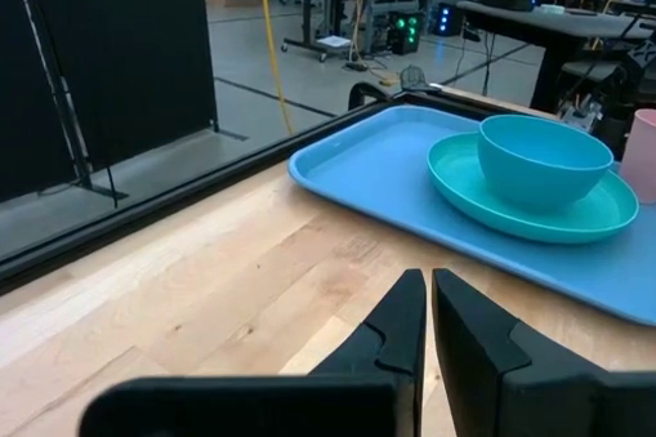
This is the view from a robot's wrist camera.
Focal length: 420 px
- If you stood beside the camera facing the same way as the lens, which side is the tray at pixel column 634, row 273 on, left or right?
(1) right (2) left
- (1) right
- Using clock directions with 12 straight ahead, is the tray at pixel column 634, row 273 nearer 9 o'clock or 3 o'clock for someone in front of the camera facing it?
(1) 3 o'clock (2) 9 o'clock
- (2) 9 o'clock
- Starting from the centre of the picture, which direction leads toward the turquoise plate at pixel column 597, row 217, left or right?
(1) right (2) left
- (1) right
